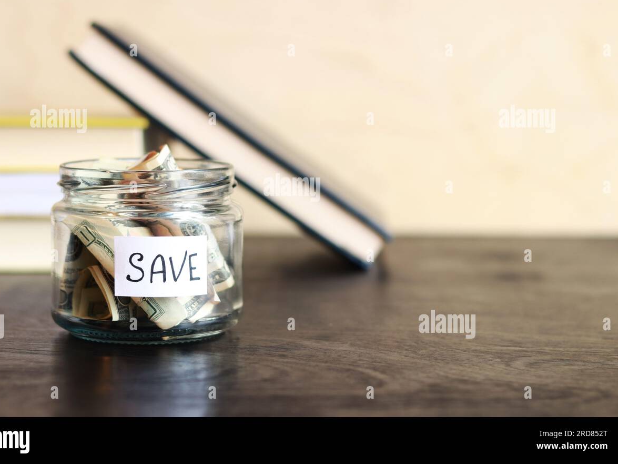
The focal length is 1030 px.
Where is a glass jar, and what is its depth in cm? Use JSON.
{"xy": [146, 252], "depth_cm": 45.8}
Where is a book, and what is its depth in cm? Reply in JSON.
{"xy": [233, 144], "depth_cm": 62.8}
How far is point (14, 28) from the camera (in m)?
0.821
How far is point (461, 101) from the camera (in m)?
0.831
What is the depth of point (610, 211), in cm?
84.8
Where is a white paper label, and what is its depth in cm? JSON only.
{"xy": [160, 266], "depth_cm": 45.7}
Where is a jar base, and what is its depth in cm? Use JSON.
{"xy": [148, 336], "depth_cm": 46.1}
